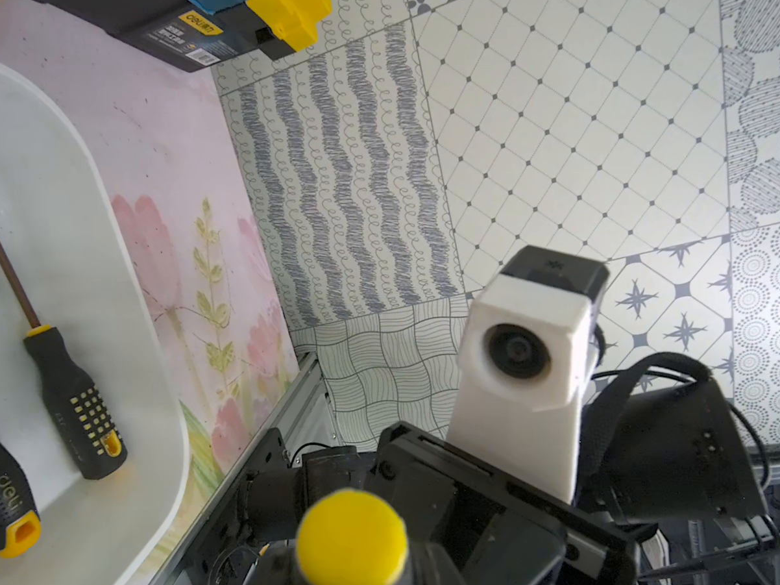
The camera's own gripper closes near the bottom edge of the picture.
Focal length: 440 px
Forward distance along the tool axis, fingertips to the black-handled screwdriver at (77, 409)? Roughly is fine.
Something like 0.15 m.

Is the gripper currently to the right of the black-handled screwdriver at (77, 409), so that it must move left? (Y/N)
Y

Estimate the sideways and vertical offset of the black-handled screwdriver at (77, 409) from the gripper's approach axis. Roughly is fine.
Move 0.17 m to the left and 0.07 m down.

